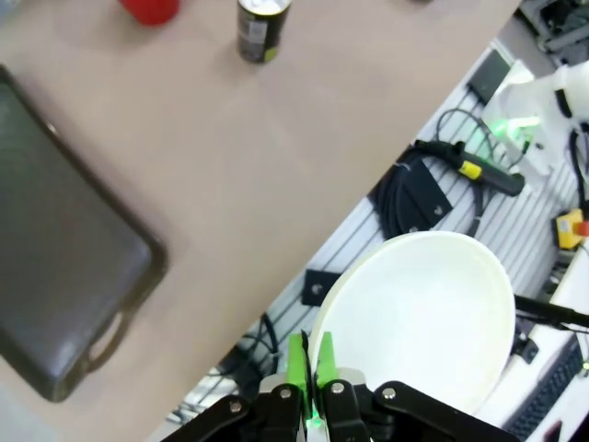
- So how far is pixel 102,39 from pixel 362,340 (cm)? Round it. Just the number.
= 42
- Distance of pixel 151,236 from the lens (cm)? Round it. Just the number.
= 35
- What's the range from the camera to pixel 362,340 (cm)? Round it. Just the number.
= 15
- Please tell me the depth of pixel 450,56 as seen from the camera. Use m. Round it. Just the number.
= 0.40
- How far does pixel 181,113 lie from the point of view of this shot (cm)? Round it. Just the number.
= 35
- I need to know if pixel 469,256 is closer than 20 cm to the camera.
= Yes.
